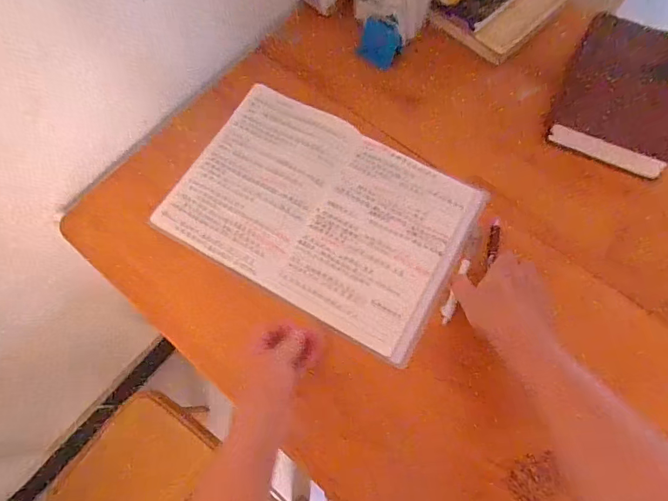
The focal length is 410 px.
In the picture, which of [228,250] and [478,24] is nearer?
[228,250]

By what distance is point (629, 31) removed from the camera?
57.0 centimetres

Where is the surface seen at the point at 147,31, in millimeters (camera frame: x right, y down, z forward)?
(-250, -294, 549)

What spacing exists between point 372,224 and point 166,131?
345mm

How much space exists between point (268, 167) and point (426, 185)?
0.702 feet

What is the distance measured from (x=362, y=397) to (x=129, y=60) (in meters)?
0.527

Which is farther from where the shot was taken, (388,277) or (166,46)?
(166,46)

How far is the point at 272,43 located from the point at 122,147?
27.5cm

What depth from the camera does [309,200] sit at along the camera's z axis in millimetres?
535

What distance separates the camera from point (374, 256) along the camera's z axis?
0.514 metres

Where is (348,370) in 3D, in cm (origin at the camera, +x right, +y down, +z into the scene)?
(1.7, 14.0, 47.9)

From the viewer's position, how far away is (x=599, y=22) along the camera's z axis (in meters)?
0.597

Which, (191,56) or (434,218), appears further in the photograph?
(191,56)

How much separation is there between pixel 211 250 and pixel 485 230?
13.68 inches

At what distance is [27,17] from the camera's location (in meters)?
0.445

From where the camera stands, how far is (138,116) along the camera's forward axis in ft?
1.895

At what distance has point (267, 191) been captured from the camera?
54.0 centimetres

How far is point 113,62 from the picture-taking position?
20.93 inches

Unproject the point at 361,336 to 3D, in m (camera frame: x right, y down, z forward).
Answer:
(0.033, 0.101, 0.484)

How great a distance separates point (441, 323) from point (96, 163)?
19.68 inches

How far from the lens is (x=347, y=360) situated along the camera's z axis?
0.481 m
